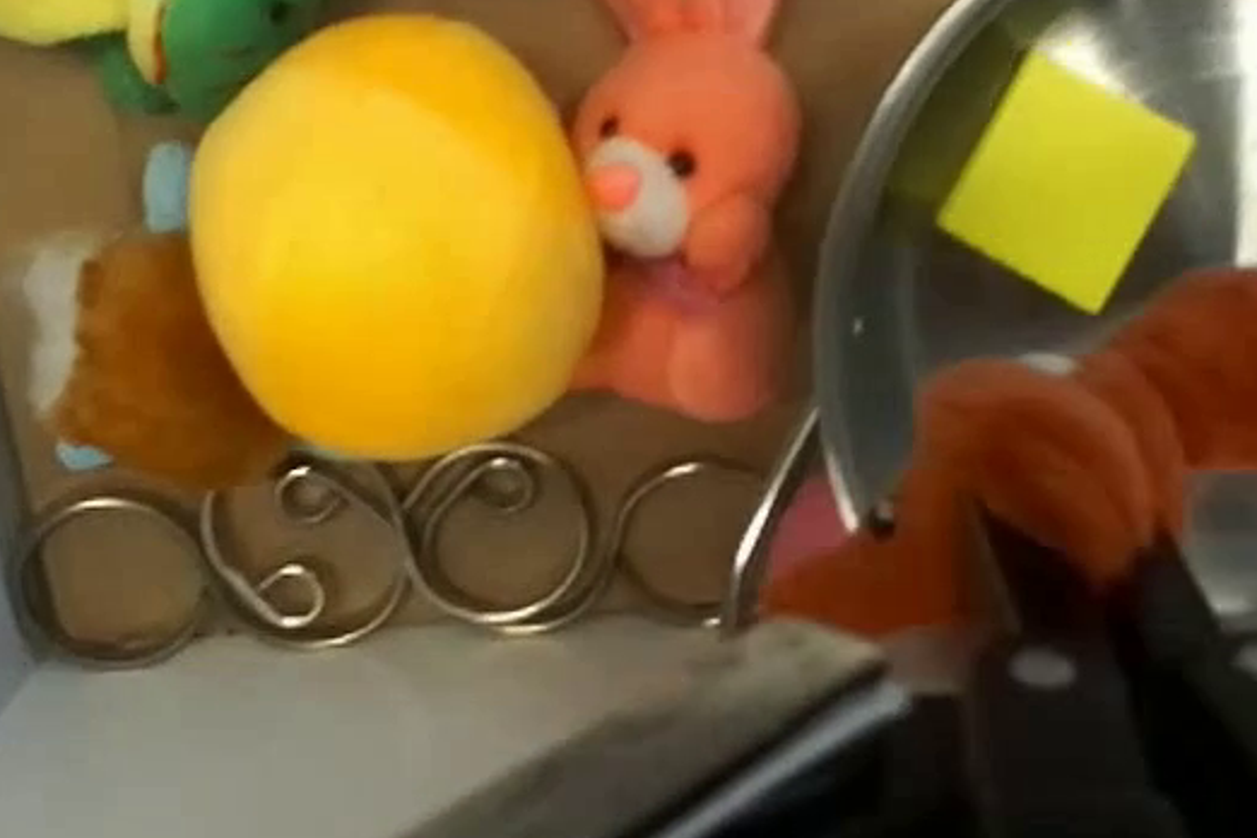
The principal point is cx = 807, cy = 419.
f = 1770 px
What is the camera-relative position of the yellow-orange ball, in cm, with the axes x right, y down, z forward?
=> (-5.4, -2.4, 23.9)
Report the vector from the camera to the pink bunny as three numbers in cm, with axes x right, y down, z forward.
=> (-1.4, -3.8, 26.4)
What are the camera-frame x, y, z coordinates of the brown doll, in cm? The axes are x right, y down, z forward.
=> (4.4, -0.4, 17.3)
